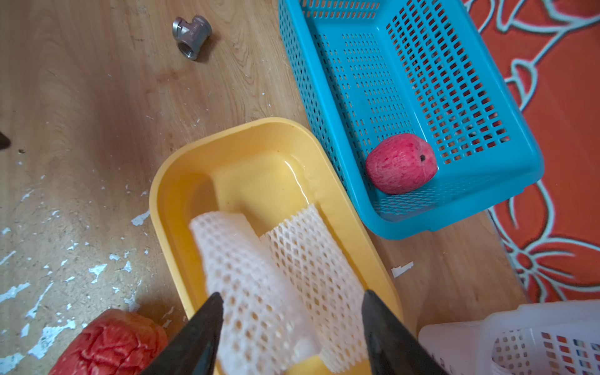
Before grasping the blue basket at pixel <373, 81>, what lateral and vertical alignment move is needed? Slide 13.2 cm to the right and 7.2 cm up.
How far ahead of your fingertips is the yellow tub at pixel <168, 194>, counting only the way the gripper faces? Estimated 10.2 cm.
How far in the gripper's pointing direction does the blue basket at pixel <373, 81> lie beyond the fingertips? Around 32.5 cm to go.
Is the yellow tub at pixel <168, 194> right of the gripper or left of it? Left, that's it.
